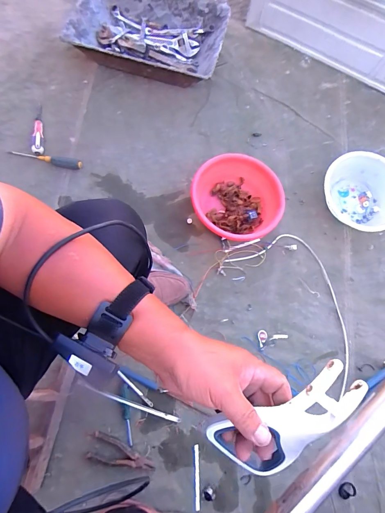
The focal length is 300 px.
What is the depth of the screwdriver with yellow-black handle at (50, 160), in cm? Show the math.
Edges: (7, 153), (82, 165)
Physical size parallel to the image plane ≈ 24.5 cm
Size in the image = √((82 − 7)² + (165 − 153)²) = 76 px
Distance = focal length × physical size ÷ size in the image = 300 × 24.5 ÷ 76 = 96.7 cm
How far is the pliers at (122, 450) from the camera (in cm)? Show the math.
Edges: (90, 451), (153, 470)
Physical size parallel to the image plane ≈ 15.9 cm
Size in the image = √((153 − 90)² + (470 − 451)²) = 66 px
Distance = focal length × physical size ÷ size in the image = 300 × 15.9 ÷ 66 = 72.3 cm
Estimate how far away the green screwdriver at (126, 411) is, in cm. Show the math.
Edges: (123, 383), (129, 446)
Physical size parallel to the image plane ≈ 15.9 cm
Size in the image = √((129 − 123)² + (446 − 383)²) = 63 px
Distance = focal length × physical size ÷ size in the image = 300 × 15.9 ÷ 63 = 75.7 cm
